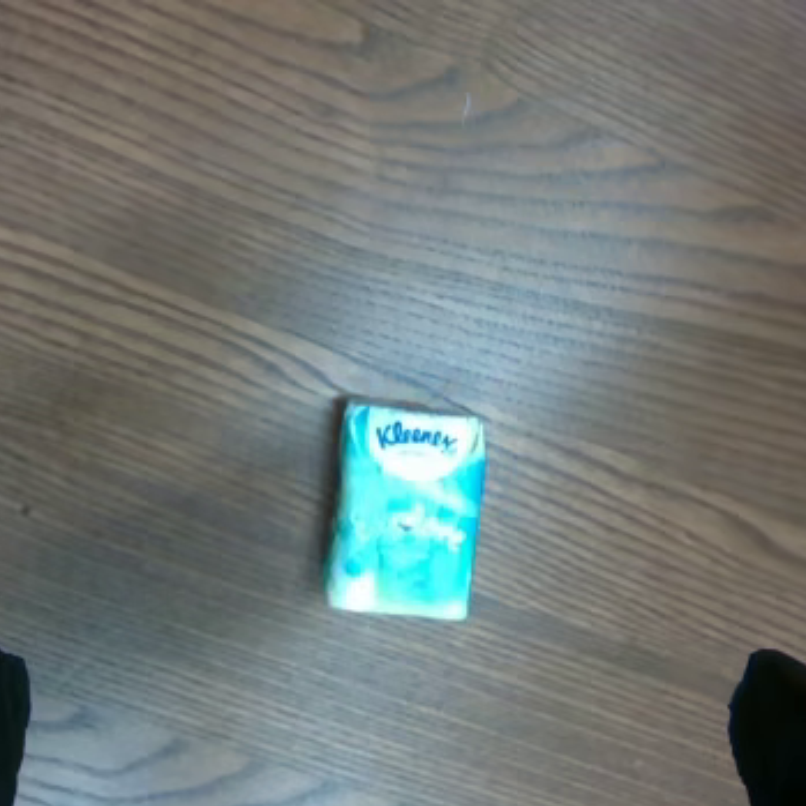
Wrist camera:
[request] What lateral offset separates the pale green packet from the gripper's fingertips?
[reply] 0.014 m right
[request] Is the pale green packet still farther away than 0.4 m along the line the tool tip is pointing?
1. Yes
2. No
[reply] 2. No
